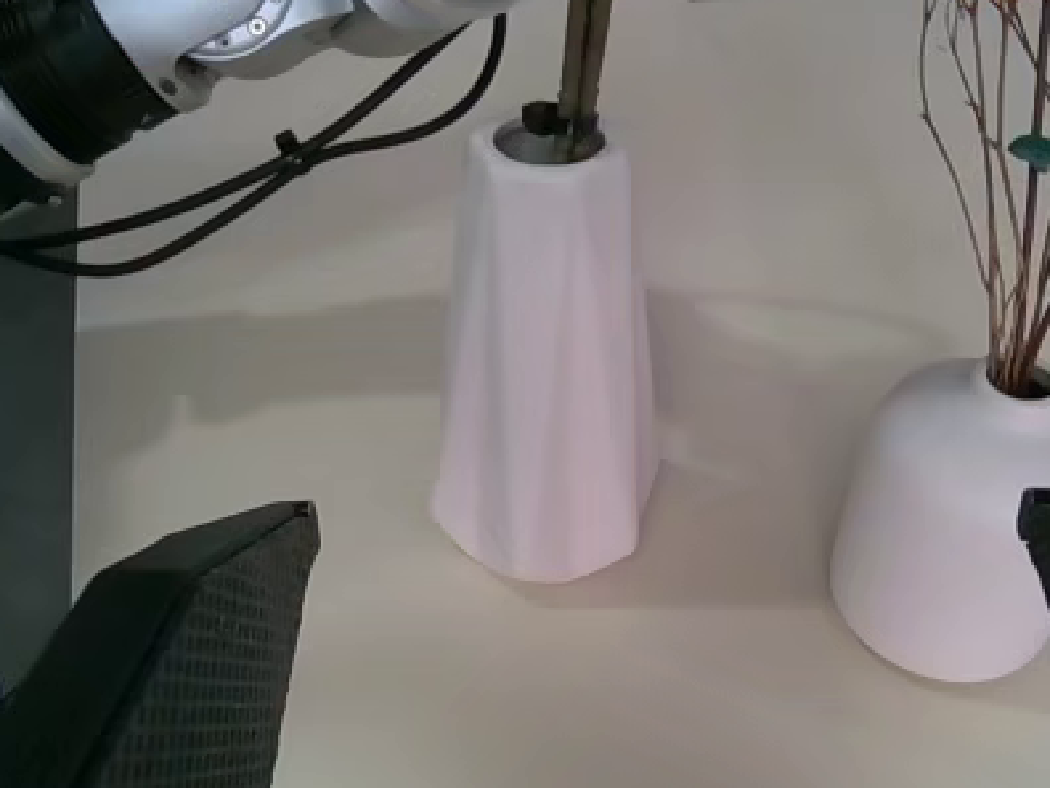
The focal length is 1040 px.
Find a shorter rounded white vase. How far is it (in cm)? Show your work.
Location: (937, 585)
Edges: (896, 661), (1023, 401)
Span in pixels = sqrt((1023 - 896)^2 + (661 - 401)^2) = 289 px
True span ≈ 9.3 cm
Depth = focal length * true span / span in pixels = 1040 * 9.3 / 289 = 33.5 cm
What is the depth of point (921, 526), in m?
0.318
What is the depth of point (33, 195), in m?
0.355
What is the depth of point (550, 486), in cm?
33.5
